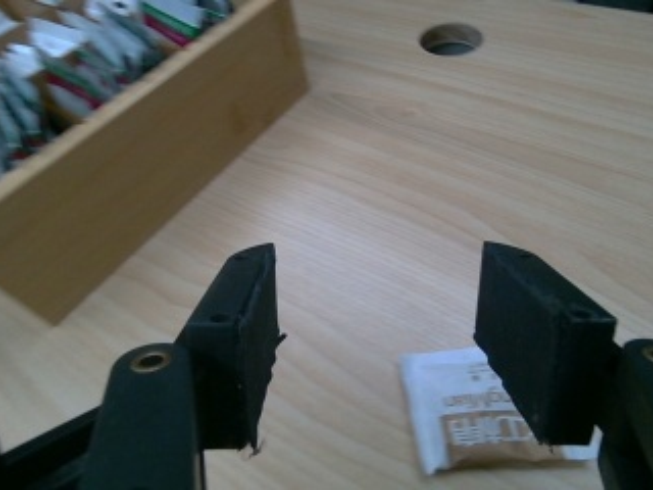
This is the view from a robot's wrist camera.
The box near [111, 192] or the tea bag near [464, 415], farther from camera? -> the box
is the surface at [539, 403] further away than 11 centimeters from cam
Write 1 for yes and 0 for no. -> 0
How far are the tea bag near [464, 415] and the box near [111, 192] from each other? (Unit: centimeters) -> 20.2 centimeters
How far is the surface at [78, 248] away from the surface at [458, 254]? (Unit: centimeters) -> 19.6 centimeters
Which of the two, the surface at [290, 90] or the surface at [319, 207], is further from the camera? -> the surface at [290, 90]
Please tell me the depth of the surface at [78, 248] as seen from the camera. (Unit: centimeters) -> 23.2 centimeters
The surface at [290, 90] from the surface at [123, 107], distance? (Unit: centimeters) -> 12.9 centimeters
Using depth, how far is the surface at [539, 403] from the surface at [635, 164]? (Unit: centimeters) -> 23.4 centimeters
